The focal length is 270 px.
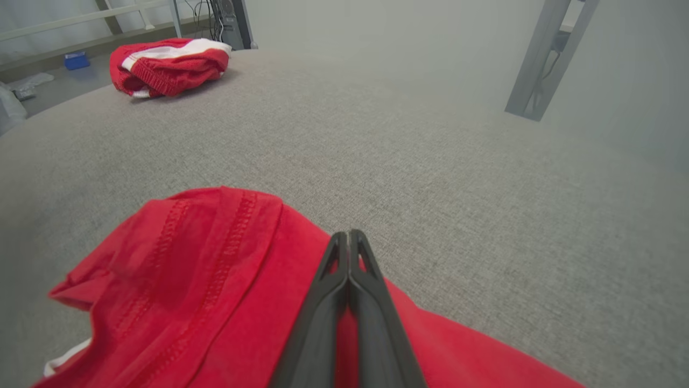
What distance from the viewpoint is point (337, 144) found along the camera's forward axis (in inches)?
8.82

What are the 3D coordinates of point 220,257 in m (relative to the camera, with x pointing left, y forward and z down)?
(0.050, 0.107, 0.017)

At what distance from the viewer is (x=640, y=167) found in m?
0.207

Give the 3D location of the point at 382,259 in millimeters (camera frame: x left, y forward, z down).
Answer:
(-21, 142, 24)

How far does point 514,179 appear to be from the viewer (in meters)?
0.187

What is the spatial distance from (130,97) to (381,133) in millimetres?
331

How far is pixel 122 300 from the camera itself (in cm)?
10.2

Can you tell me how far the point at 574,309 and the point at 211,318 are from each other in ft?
0.518

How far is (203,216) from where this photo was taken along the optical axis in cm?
10.8

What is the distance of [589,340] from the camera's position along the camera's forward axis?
108 mm

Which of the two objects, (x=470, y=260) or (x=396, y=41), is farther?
(x=396, y=41)

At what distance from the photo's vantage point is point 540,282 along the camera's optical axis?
128 millimetres

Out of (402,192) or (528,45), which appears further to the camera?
(528,45)

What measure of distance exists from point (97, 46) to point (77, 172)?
2.206 m

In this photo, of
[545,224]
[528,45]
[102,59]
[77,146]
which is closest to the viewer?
[545,224]

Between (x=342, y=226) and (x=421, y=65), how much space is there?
1.980ft

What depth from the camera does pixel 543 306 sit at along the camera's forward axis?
0.120 m

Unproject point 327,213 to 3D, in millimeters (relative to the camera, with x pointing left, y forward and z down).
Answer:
(11, 168, -1)

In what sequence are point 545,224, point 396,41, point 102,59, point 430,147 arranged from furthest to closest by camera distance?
point 102,59 → point 396,41 → point 430,147 → point 545,224

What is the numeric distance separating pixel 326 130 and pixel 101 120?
10.48 inches

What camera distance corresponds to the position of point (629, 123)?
0.421 metres

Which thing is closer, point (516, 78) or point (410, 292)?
point (410, 292)

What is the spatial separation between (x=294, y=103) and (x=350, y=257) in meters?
0.250
